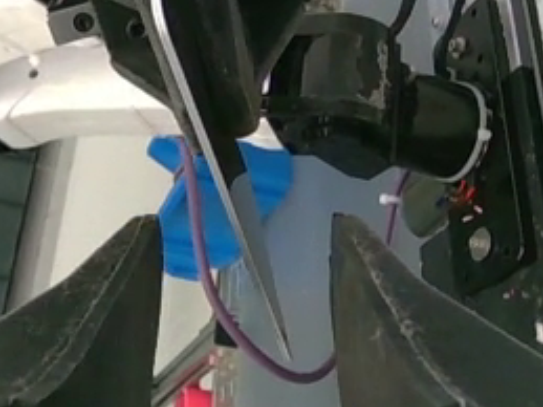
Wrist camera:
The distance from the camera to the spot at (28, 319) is 10 centimeters.
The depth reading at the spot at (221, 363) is 94 centimeters.
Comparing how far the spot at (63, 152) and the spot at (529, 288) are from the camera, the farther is the spot at (63, 152).
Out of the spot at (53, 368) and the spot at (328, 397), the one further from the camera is the spot at (328, 397).
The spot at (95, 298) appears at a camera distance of 10 centimeters.
